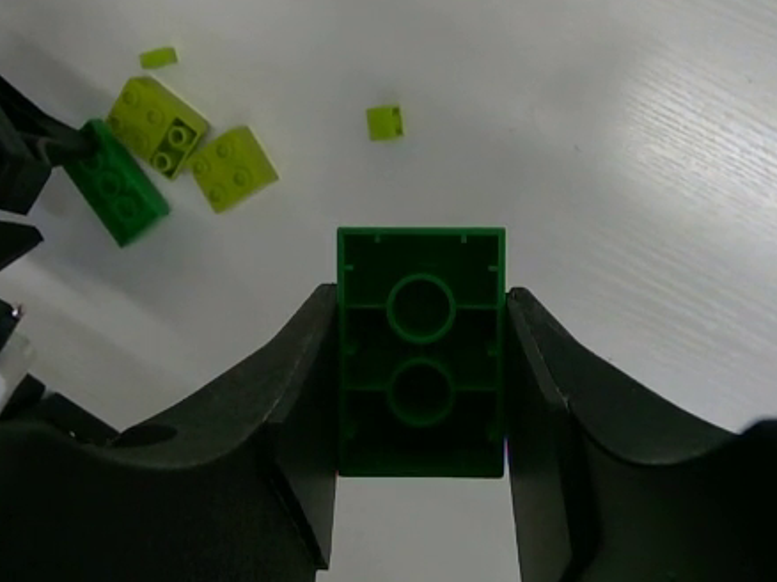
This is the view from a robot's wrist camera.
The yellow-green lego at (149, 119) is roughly 4.5 cm across.
